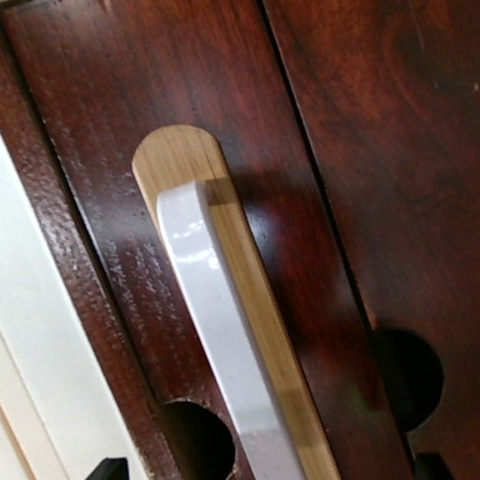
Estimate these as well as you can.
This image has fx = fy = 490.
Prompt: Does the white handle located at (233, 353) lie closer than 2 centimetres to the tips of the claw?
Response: No.

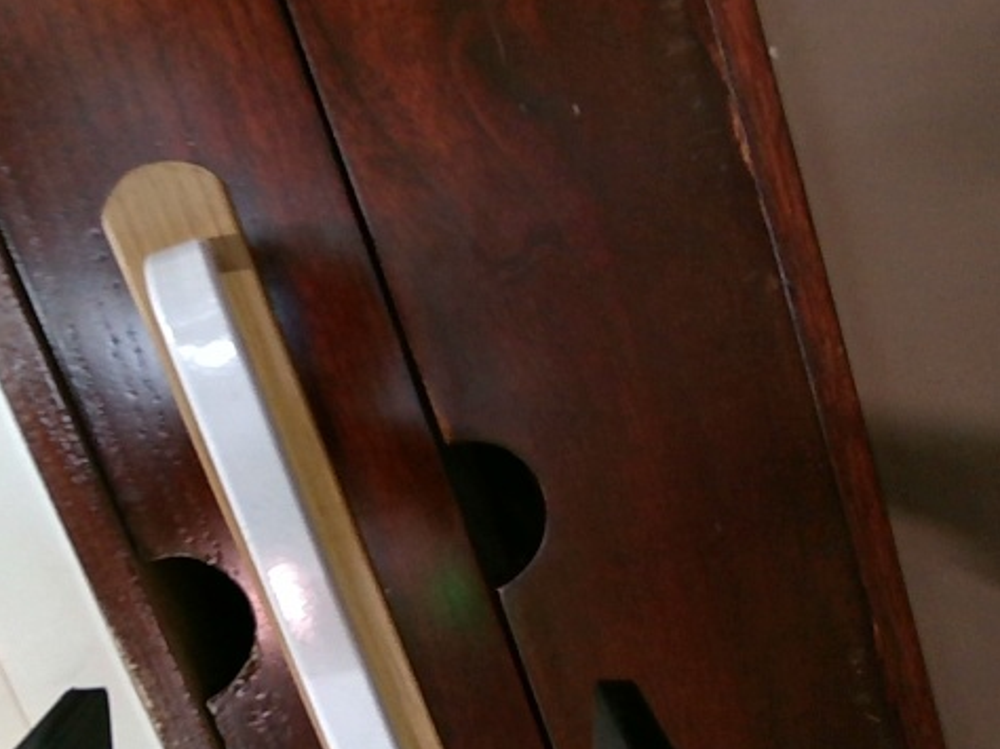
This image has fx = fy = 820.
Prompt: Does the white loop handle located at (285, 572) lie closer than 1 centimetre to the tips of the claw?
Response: No.

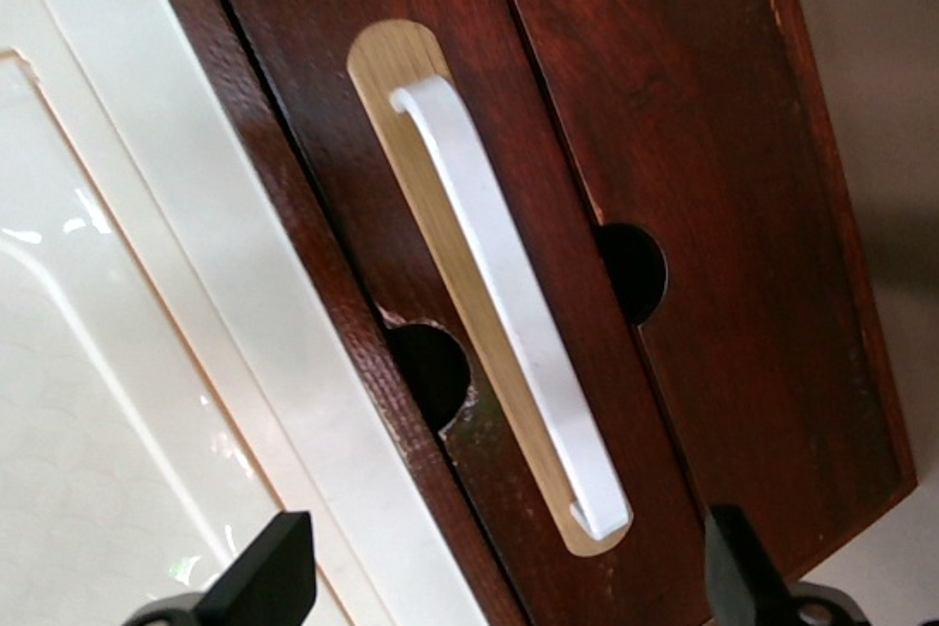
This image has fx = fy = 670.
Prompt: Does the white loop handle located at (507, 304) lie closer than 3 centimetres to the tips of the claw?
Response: No.

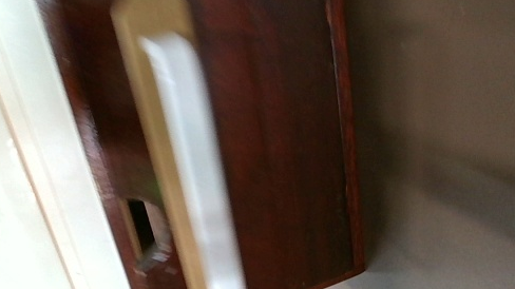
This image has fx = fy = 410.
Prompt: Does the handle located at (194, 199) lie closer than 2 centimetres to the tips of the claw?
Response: No.

